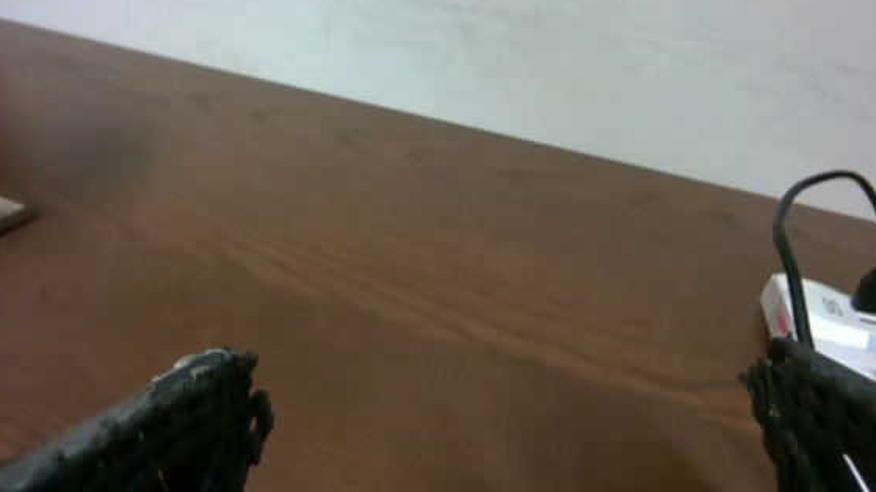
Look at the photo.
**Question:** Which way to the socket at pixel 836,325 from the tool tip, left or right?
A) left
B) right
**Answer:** B)

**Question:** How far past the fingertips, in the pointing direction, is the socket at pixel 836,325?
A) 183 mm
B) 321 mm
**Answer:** A)

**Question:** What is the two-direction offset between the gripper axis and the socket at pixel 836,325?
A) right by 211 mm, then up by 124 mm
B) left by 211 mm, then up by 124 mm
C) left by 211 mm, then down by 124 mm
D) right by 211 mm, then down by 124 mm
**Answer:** D)

